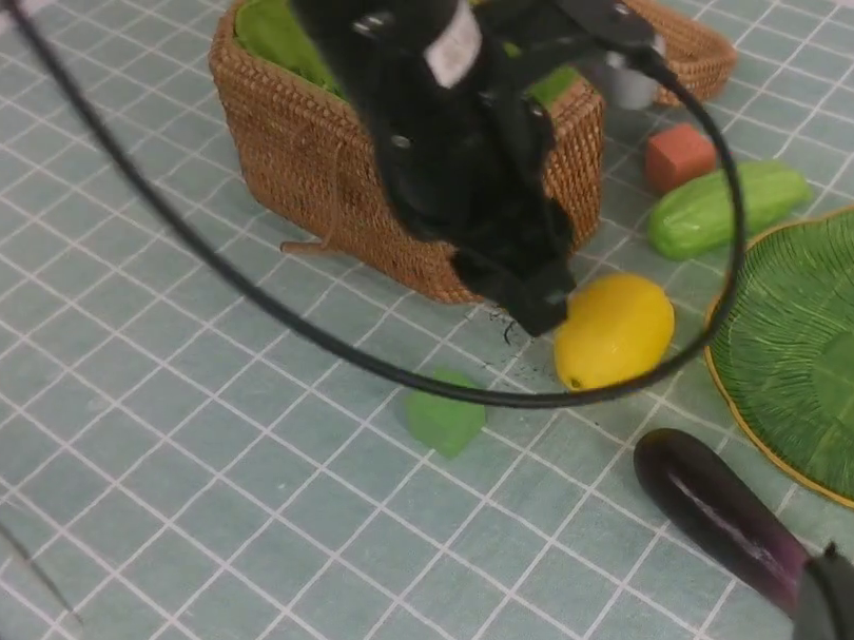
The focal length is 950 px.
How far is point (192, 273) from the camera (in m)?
0.692
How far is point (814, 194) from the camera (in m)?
0.714
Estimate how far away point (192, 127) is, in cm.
79.5
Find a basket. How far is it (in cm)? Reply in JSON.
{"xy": [303, 146], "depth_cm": 63.0}
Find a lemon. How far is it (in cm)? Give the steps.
Position in the image: (613, 338)
Edge pixels: (555, 349), (671, 308)
Span in pixels = √((671 − 555)² + (349 − 308)²) = 123 px
Actual span ≈ 7.6 cm
Distance = focal length × actual span ÷ span in pixels = 950 × 7.6 ÷ 123 = 58.7 cm
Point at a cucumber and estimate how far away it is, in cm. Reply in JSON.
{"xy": [692, 212], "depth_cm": 65.1}
